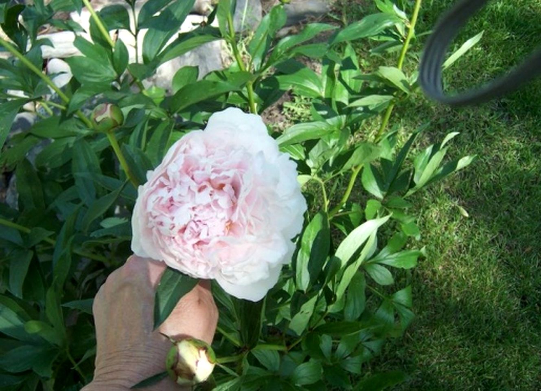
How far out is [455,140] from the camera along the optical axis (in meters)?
2.11

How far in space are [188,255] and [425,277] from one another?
1206 millimetres

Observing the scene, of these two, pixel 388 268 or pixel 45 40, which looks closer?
pixel 45 40

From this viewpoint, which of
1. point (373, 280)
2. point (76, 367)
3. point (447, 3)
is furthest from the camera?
point (447, 3)

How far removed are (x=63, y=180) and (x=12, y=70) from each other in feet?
1.05

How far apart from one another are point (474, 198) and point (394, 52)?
0.55 m

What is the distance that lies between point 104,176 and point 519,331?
120 cm

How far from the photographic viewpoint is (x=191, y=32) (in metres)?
1.28

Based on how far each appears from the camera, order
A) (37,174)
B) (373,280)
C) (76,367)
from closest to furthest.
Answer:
(76,367) < (37,174) < (373,280)

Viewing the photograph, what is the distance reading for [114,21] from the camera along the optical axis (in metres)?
1.37

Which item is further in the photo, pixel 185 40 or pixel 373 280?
pixel 373 280

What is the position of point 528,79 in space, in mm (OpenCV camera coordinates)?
(138, -62, 364)

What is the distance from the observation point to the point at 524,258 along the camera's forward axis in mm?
1912

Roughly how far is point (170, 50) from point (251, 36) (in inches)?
42.3

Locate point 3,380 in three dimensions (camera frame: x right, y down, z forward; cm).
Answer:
(-50, 34, 127)

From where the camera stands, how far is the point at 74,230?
1290mm

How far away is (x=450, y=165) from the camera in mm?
1471

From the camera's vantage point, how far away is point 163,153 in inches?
44.1

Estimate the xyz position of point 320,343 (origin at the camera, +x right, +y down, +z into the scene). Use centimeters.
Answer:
(9, 27, 122)

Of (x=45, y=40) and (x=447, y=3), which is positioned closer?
(x=45, y=40)

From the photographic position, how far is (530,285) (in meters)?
1.87

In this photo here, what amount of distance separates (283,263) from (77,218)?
56 cm

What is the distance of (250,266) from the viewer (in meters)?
0.84
